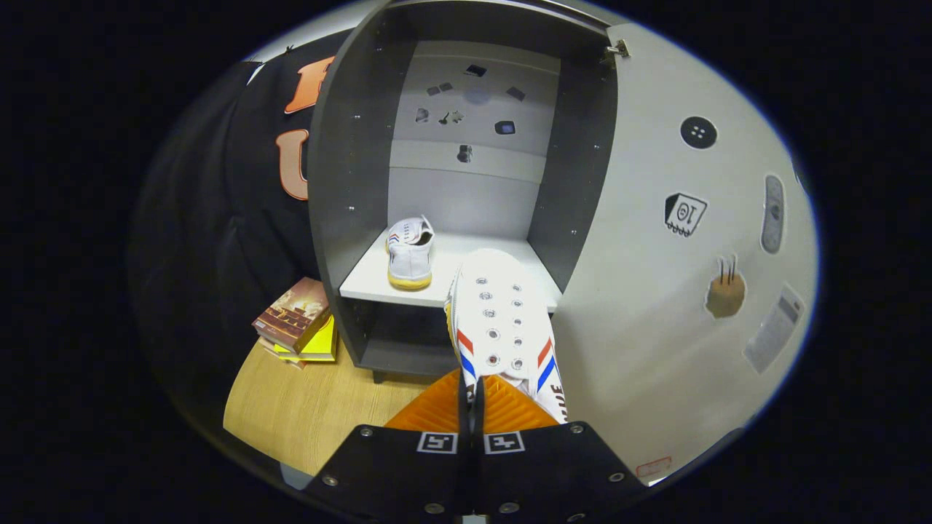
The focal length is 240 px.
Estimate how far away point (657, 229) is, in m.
0.161
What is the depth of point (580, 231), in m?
0.316
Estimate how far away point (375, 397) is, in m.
0.406
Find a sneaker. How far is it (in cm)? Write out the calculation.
Position in the image: (416, 264)
Edges: (388, 252), (429, 252)
Apparent size = 429 - 388 = 41 px
Real size ≈ 5.3 cm
Depth = focal length · real size / apparent size = 240 · 5.3 / 41 = 31.0 cm
